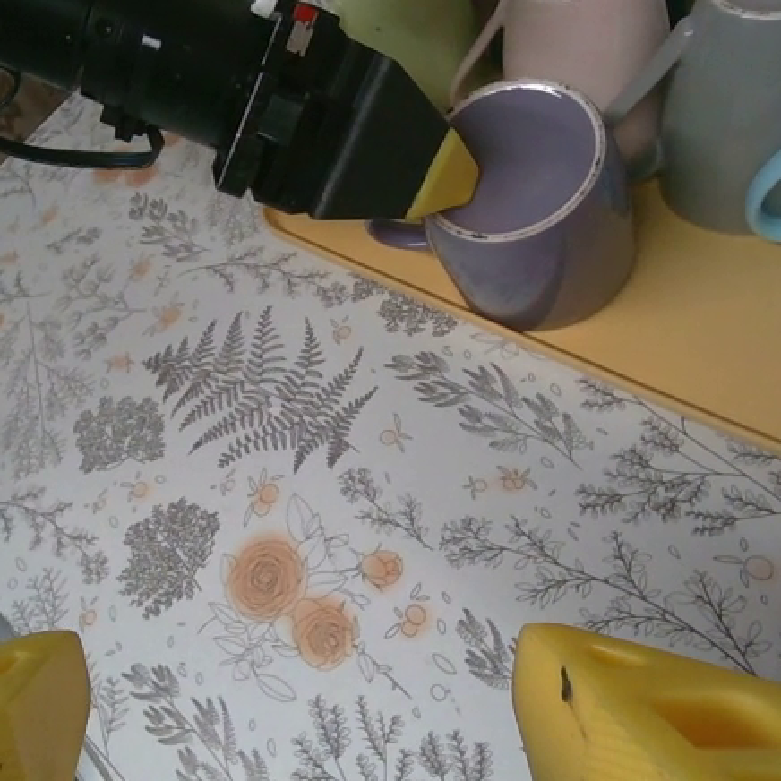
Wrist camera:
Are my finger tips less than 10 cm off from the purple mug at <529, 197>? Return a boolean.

false

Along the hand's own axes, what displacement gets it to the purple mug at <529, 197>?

9.6 cm right, then 2.5 cm up, then 21.7 cm forward

